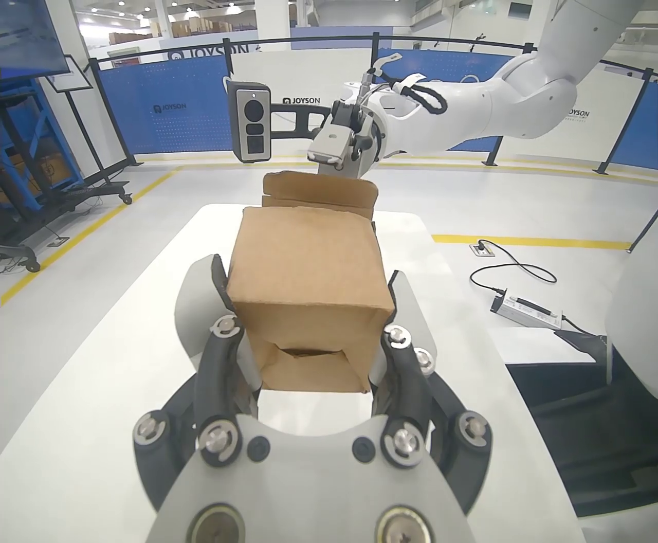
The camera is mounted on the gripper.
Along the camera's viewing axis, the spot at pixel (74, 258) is 61 inches out.
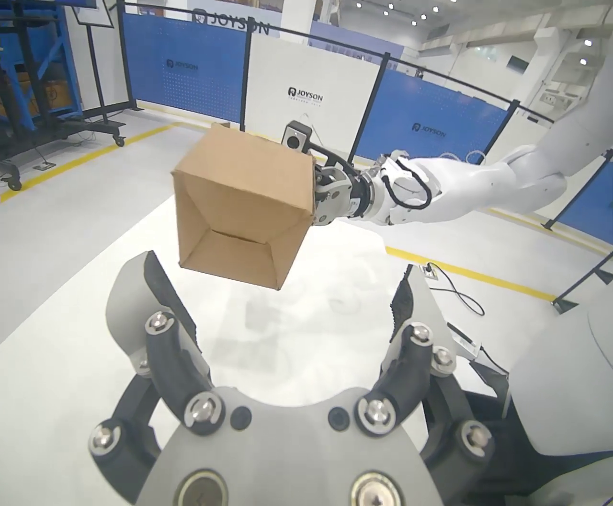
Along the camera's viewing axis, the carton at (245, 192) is 5 inches out.
